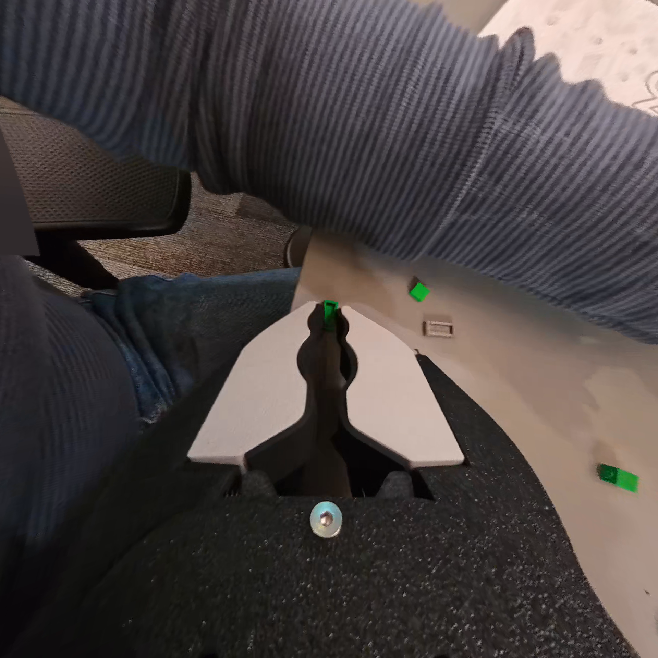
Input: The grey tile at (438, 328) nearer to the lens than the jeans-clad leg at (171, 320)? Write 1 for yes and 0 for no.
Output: 1
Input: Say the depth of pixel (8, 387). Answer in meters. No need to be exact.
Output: Approx. 0.11 m
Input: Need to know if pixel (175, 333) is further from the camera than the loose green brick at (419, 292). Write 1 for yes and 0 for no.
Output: 1
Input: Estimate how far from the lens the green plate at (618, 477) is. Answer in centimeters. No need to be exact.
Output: Approx. 13 cm
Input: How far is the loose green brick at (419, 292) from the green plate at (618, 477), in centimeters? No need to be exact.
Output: Approx. 13 cm
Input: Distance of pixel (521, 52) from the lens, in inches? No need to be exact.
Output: Approx. 4 in
